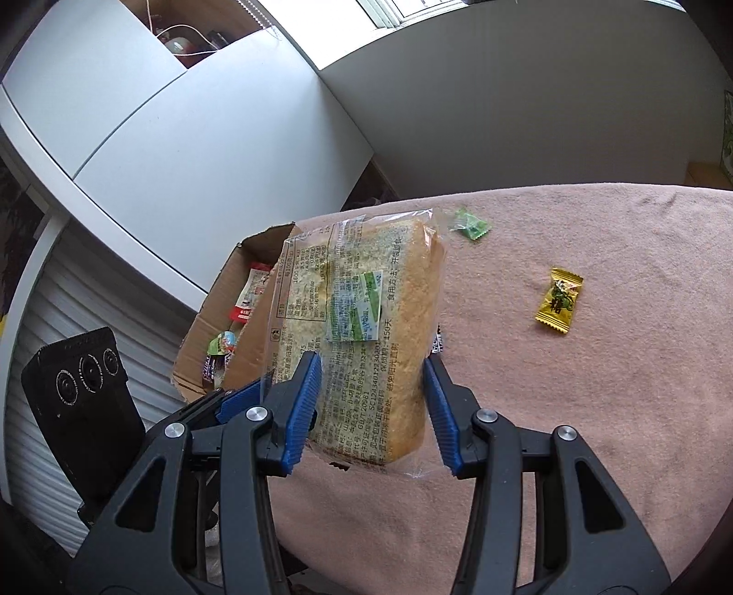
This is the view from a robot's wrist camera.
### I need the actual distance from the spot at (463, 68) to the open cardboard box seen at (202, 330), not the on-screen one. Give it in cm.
About 75.9 centimeters

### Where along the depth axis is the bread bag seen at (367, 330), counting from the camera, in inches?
About 4.6 inches

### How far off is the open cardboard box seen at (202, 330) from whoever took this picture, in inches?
About 15.5 inches

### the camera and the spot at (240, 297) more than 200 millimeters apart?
Yes

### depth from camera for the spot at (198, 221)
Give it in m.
About 0.442 meters

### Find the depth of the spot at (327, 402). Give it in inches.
About 4.7 inches

